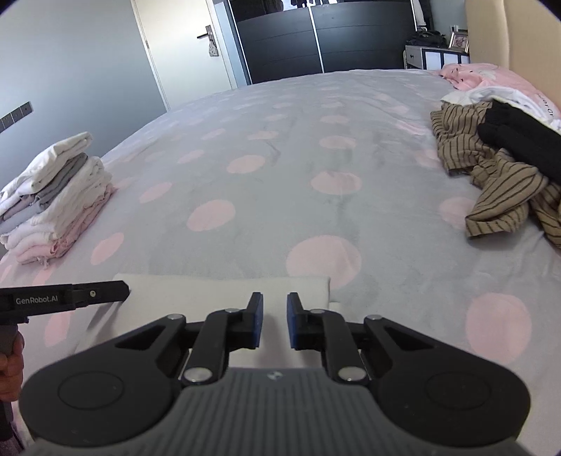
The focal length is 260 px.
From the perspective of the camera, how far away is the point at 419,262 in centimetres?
22.9

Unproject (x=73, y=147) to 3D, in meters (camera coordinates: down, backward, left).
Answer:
(-0.186, -0.403, 0.422)

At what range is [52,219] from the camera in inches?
13.90

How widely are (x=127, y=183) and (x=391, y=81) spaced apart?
41.07 inches

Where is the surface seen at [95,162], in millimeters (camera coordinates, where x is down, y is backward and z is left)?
(-167, -474, 407)

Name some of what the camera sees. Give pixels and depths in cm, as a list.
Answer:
- dark wardrobe [316,39]: 185.2 cm
- door [175,46]: 202.6 cm

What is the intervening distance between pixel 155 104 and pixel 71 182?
2.520m

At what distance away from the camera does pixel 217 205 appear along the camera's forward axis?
0.384 m

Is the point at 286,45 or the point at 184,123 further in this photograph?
the point at 286,45

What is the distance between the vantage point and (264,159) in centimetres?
47.6

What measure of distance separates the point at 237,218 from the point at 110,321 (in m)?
0.210

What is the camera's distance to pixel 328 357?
0.211ft

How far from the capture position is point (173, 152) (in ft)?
2.167

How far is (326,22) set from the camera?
171.9 centimetres

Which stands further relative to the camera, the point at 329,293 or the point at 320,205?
the point at 320,205

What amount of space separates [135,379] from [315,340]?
6.3cm

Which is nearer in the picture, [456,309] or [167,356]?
[167,356]

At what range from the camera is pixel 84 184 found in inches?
17.12
